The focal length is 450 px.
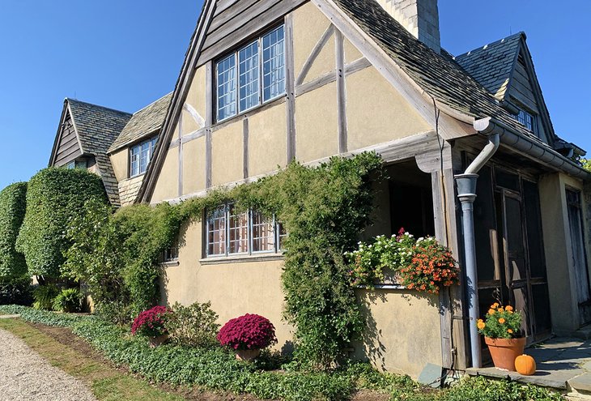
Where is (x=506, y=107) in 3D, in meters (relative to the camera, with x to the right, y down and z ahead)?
(5.34, -2.36, 11.38)

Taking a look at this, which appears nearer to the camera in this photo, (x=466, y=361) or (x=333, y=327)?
(x=466, y=361)

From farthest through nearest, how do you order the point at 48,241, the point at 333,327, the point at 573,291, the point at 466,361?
the point at 48,241
the point at 573,291
the point at 333,327
the point at 466,361

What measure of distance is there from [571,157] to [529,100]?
2.04 metres

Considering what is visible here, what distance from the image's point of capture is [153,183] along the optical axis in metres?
13.3

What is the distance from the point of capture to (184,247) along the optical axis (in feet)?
38.6

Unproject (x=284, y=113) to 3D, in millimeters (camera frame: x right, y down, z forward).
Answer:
(-227, -1817, 9336)

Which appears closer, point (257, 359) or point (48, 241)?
point (257, 359)

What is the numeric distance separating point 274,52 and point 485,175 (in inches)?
212

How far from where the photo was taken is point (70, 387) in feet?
25.1

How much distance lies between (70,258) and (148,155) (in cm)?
496

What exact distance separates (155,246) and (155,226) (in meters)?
0.58

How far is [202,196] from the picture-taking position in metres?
11.4

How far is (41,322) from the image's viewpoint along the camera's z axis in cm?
1399

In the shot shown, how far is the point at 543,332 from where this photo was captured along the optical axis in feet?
27.3

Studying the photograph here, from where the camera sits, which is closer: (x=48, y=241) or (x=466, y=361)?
(x=466, y=361)

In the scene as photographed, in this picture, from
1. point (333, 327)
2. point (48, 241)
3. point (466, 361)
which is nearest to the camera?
point (466, 361)

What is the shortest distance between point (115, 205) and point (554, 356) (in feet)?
49.3

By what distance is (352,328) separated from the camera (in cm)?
723

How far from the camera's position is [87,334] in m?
11.4

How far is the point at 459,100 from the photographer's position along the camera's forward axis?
23.8 feet

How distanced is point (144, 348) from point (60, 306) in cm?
883

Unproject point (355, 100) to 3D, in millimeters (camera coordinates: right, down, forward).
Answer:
(1075, -1789, 8008)
